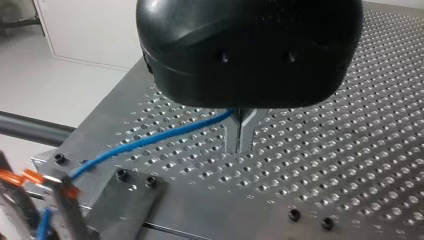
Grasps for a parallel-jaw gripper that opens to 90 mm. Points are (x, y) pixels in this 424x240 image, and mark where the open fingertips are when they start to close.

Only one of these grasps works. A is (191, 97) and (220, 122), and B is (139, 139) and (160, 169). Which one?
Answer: B

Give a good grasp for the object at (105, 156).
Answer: [[142, 165], [143, 147]]

